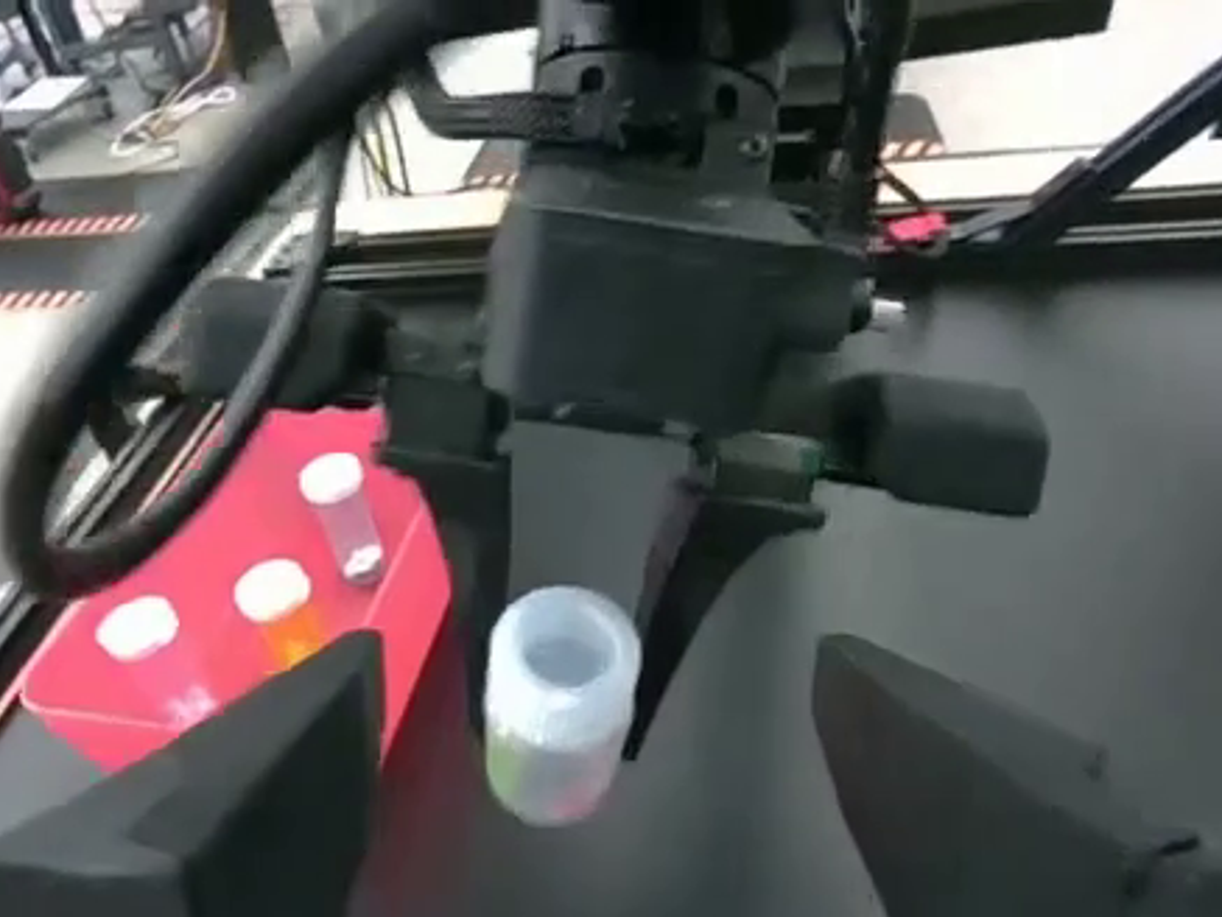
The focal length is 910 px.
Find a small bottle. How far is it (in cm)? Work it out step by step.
Position in the image: (560, 683)
Edges: (484, 698), (631, 713)
Span in the image = √((631 - 484)² + (713 - 698)²) = 148 px
Real span ≈ 3.2 cm
Distance = focal length · real span / span in the image = 910 · 3.2 / 148 = 19.7 cm
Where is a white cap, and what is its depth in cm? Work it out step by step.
Position in the image: (275, 585)
Edges: (239, 606), (304, 573)
Span in the image = √((304 - 239)² + (606 - 573)²) = 73 px
Real span ≈ 2.8 cm
Distance = focal length · real span / span in the image = 910 · 2.8 / 73 = 34.9 cm
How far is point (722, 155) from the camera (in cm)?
18.0
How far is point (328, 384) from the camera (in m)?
0.191
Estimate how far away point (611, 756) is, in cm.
20.2
